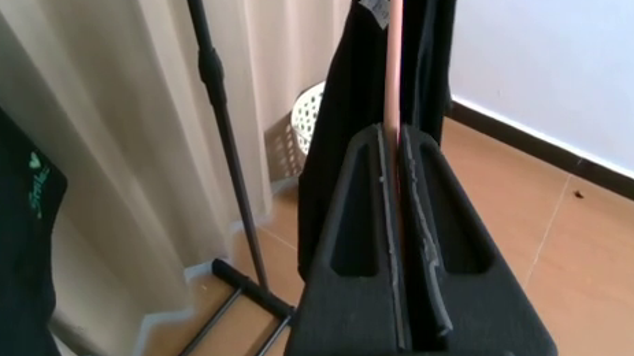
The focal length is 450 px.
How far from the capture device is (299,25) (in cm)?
117.7

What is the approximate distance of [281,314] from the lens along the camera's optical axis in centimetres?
129.5

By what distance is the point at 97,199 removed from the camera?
90.7 centimetres

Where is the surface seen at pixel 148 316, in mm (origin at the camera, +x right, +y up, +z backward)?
(-465, -387, -1299)

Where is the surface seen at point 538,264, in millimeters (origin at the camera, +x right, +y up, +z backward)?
(712, -280, -1373)

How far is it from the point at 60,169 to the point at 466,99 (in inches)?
55.22

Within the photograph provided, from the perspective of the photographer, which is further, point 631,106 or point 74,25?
point 631,106

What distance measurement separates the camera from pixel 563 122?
1501mm

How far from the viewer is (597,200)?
4.991 feet

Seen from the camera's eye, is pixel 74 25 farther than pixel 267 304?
No

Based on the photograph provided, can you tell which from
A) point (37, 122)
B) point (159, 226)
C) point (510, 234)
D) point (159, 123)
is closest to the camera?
point (37, 122)

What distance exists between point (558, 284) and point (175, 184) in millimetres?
1151

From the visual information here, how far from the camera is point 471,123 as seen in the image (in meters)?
1.753

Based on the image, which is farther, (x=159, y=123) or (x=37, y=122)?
(x=159, y=123)

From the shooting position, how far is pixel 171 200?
3.664ft

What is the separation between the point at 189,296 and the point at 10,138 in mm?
817

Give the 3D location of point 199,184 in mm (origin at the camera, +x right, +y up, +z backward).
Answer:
(-281, -14, -1108)

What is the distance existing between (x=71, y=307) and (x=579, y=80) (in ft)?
5.081

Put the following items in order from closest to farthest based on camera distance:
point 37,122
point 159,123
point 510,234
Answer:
point 37,122, point 159,123, point 510,234

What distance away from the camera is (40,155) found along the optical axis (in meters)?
0.720

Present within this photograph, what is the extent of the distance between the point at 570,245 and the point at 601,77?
1.831 ft

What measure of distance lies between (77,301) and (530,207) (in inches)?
54.26

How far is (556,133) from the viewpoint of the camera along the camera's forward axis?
60.94 inches
